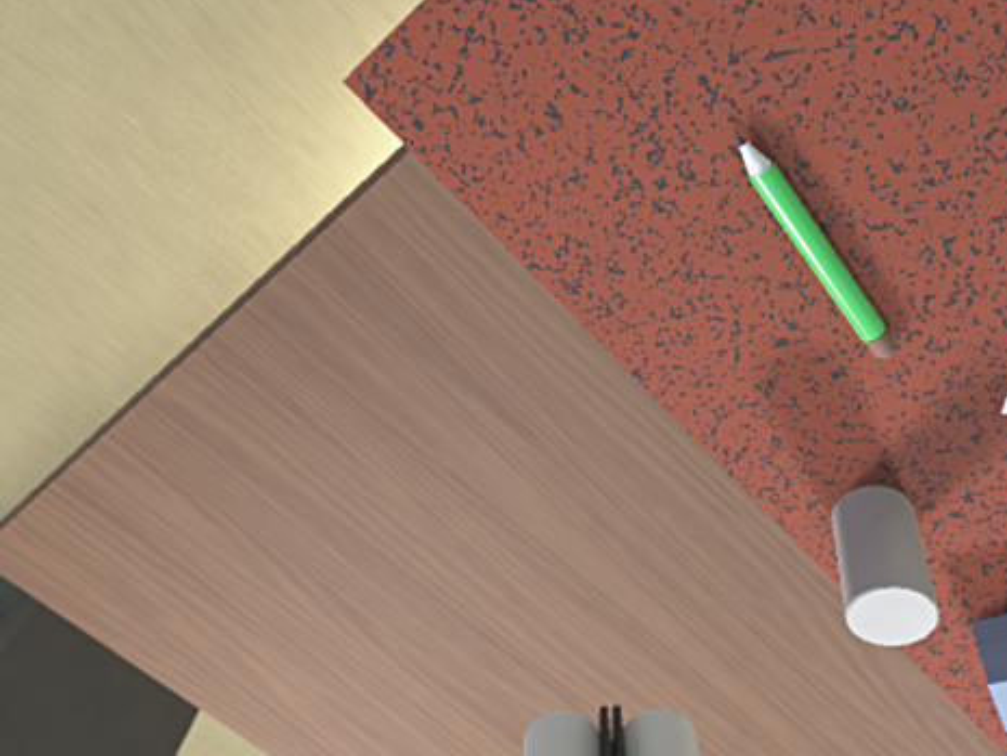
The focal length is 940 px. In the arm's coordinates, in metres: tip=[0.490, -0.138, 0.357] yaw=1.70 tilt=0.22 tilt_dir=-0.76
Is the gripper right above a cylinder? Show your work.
Cylinder: pixel (882, 566)
Where the gripper would land: (679, 79)
Offset right in the picture ≈ 0.107 m
Offset up in the picture ≈ -0.196 m
Picture right, in the arm's axes = (cos(yaw), sin(yaw)) = (cos(1.70), sin(1.70)) = (-0.129, 0.992)
Picture up, in the arm's axes = (-sin(yaw), cos(yaw)) = (-0.992, -0.129)
Move = offset right × picture right + offset up × picture up = 0.107 × (-0.129, 0.992) + (-0.196) × (-0.992, -0.129) = (0.181, 0.131) m
Goal = tip + move = (0.490, -0.138) + (0.181, 0.131) = (0.671, -0.007) m
Length of the move = √(0.181² + 0.131²) = 0.223 m
Lined up (within 0.02 m)? 0.223 ≥ 0.02, so no
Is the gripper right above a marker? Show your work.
Marker: pixel (817, 252)
Where the gripper would land: (679, 79)
Offset right in the picture ≈ 0.061 m
Offset up in the picture ≈ -0.064 m
Picture right, in the arm's axes = (cos(yaw), sin(yaw)) = (cos(1.70), sin(1.70)) = (-0.129, 0.992)
Picture up, in the arm's axes = (-sin(yaw), cos(yaw)) = (-0.992, -0.129)
Move = offset right × picture right + offset up × picture up = 0.061 × (-0.129, 0.992) + (-0.064) × (-0.992, -0.129) = (0.056, 0.069) m
Goal = tip + move = (0.490, -0.138) + (0.056, 0.069) = (0.546, -0.069) m
Length of the move = √(0.056² + 0.069²) = 0.089 m
Lined up (within 0.02 m)? 0.089 ≥ 0.02, so no
